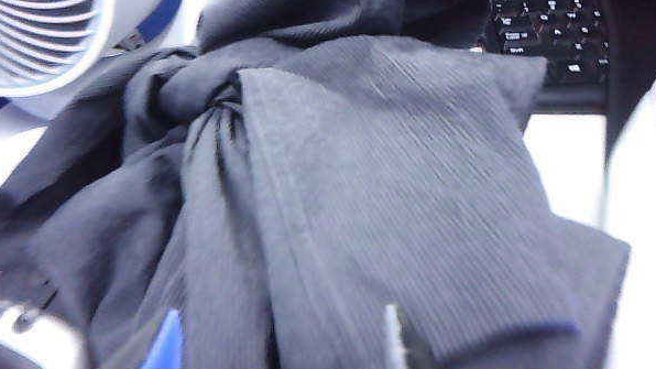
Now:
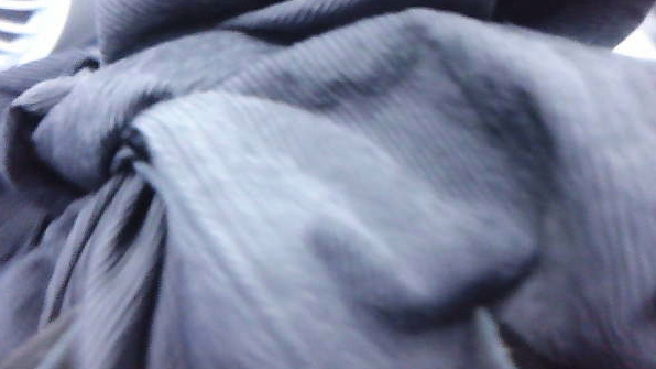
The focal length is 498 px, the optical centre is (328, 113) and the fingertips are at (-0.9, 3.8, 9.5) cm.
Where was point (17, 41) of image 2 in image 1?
[70, 56]
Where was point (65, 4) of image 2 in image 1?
[107, 31]
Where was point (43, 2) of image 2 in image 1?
[91, 31]
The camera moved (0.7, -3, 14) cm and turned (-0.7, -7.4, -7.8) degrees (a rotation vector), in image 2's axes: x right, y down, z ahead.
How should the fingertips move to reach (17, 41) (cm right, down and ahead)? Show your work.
Match in image 1: (70, 56)
Lens distortion: small
Corrected for the turn = (70, 56) rotated by (0.7, 7.4, 7.8) degrees = (156, 25)
Parallax in x = 156 - 17 = 139 px
Pixels from centre = 156 - 328 = -172 px
Depth = (focal length · move right - pixels from centre · move ahead) / parallax = (498 · 0.7 - (-172) · 14) / 139 = (348.6 - (-2408)) / 139 = 2756.6 / 139 = 19.8 cm
Right of the camera = (x - centre x) · depth / focal length = (17 - 328) · 19.8 / 498 = -12.4 cm
Down from the camera = (y - centre y) · depth / focal length = (41 - 113) · 19.8 / 498 = -2.9 cm
Offset = (right, down, depth) - fingertips = (-12.4, -2.9, 19.8) - (-0.9, 3.8, 9.5) = (-11.5, -6.7, 10.3) cm
Between the fingers? no
